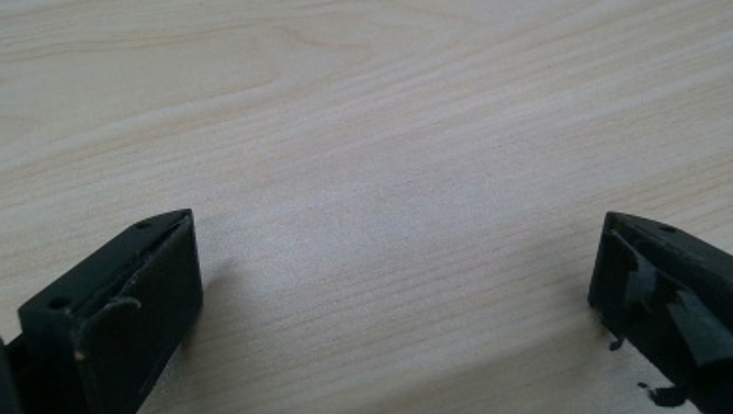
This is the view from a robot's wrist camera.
Prompt: From this vantage point, how far off is the point at (191, 159), in mm?
Response: The camera sees the point at (191, 159) at a depth of 114 mm.

Prompt: Depth reading at the point at (112, 170), in mm?
Response: The distance between the lens and the point at (112, 170) is 113 mm.

Prompt: Estimate how far from the lens the point at (625, 252) is. [mm]
Response: The point at (625, 252) sits 77 mm from the camera.

Prompt: Determine whether the point at (122, 125) is positioned at a distance of less than 90 mm from the camera. True or false?
Response: false

Prompt: Can you tell how far the point at (174, 150) is from the camera, in mm?
Response: Along the camera's viewing axis, the point at (174, 150) is 116 mm out.

Prompt: So how far is the point at (112, 170) from the point at (553, 280), in mm?
Response: The straight-line distance between the point at (112, 170) and the point at (553, 280) is 122 mm.

Prompt: Tell me how far into the scene the point at (553, 280) sits, measured from the camera. [mm]
Response: Relative to the camera, the point at (553, 280) sits at a depth of 100 mm.

Prompt: Distance of the point at (174, 150) relative to the point at (625, 252), in mm?
Response: The straight-line distance between the point at (625, 252) and the point at (174, 150) is 115 mm.

